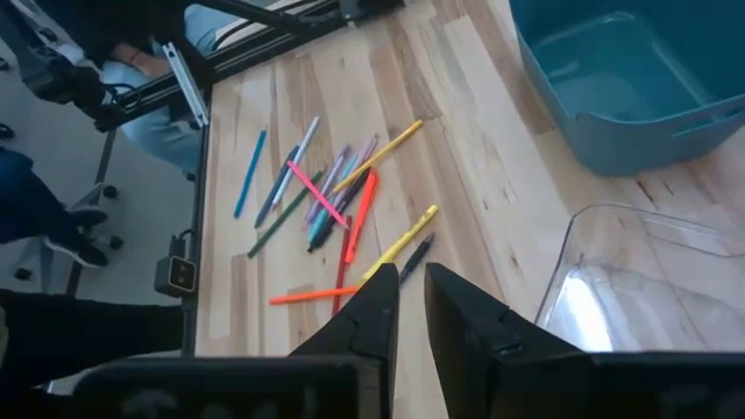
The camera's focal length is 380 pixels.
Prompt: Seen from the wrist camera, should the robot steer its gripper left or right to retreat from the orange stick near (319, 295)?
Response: right

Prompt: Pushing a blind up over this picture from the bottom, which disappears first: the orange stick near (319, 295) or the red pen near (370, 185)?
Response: the orange stick

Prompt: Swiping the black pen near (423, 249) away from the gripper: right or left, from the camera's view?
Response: right

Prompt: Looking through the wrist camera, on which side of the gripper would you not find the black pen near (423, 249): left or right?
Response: left

